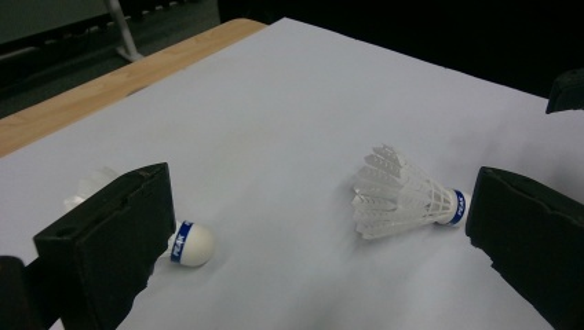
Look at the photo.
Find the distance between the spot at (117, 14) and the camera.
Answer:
143.6 cm
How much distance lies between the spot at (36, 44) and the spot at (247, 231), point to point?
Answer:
214.9 cm
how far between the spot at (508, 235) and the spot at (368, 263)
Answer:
13.0 cm
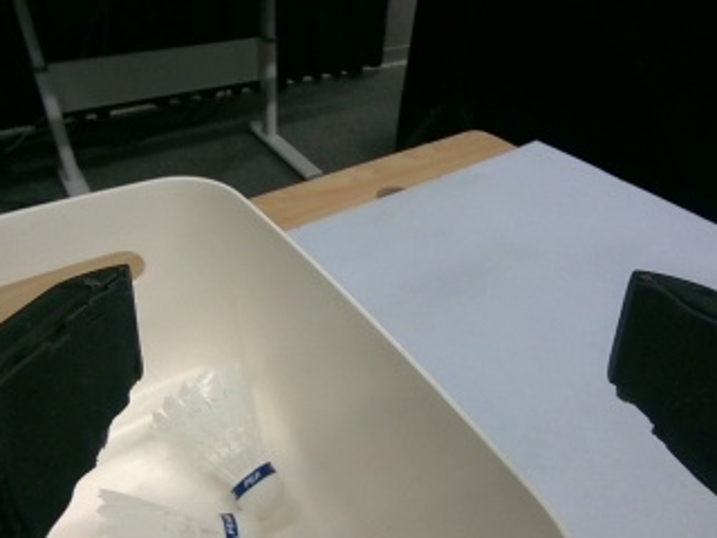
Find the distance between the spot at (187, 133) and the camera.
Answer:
200.2 cm
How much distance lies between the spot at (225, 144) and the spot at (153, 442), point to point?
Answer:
182.4 cm
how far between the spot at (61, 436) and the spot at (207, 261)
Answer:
22.6 cm
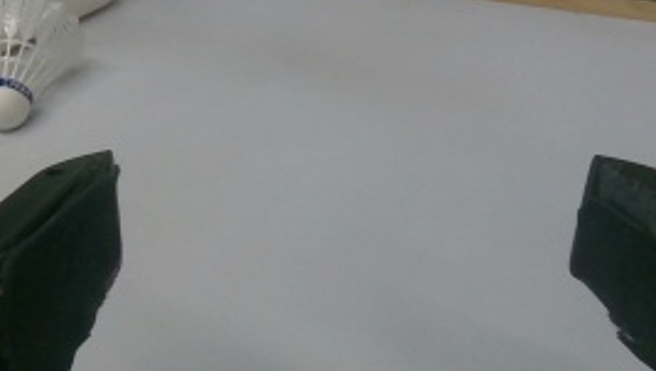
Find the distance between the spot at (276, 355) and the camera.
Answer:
18.5 cm
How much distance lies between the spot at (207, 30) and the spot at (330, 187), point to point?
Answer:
19.9 cm
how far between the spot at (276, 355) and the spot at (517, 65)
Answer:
24.1 cm
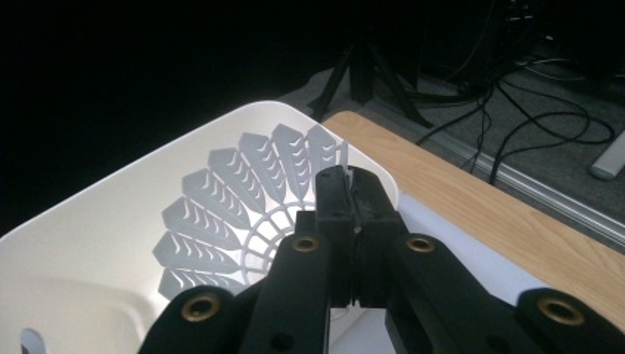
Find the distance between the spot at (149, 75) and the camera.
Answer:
105.4 cm
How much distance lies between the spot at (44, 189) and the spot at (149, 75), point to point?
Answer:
49.6 cm
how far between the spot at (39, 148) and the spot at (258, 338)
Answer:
121.3 cm
